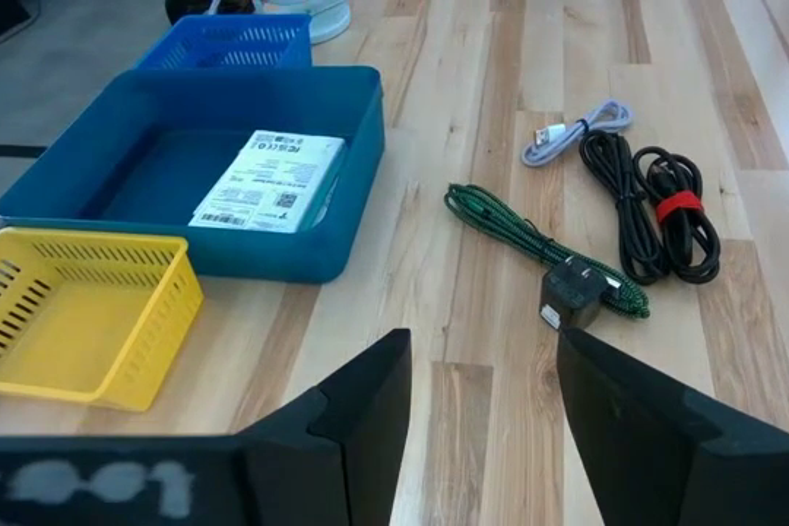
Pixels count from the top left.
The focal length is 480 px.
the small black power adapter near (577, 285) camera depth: 286 mm
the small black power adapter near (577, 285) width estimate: 46 mm
